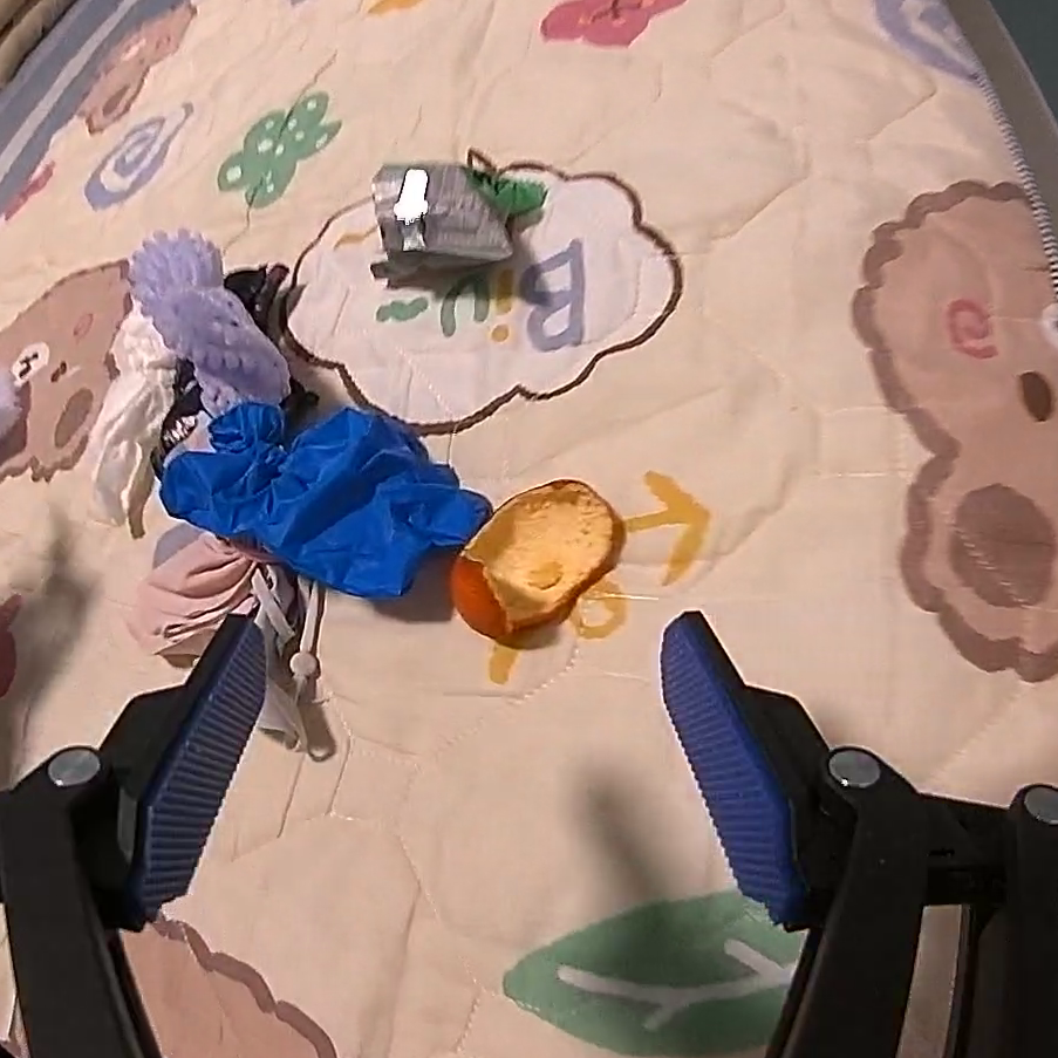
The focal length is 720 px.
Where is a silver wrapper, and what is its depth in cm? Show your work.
Location: (439, 214)
Endpoints: (375, 222), (510, 219)
Span in pixels = √((510 − 375)² + (222 − 219)²) = 135 px
True span ≈ 5.6 cm
Distance = focal length × true span / span in pixels = 720 × 5.6 / 135 = 29.9 cm
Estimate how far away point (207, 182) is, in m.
0.450
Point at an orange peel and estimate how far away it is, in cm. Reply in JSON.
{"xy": [540, 557], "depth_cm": 23.6}
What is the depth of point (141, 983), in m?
0.199
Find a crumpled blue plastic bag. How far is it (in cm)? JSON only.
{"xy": [321, 503], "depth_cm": 23.7}
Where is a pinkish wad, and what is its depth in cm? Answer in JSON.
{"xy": [198, 601], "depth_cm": 28.2}
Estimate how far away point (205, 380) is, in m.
0.280
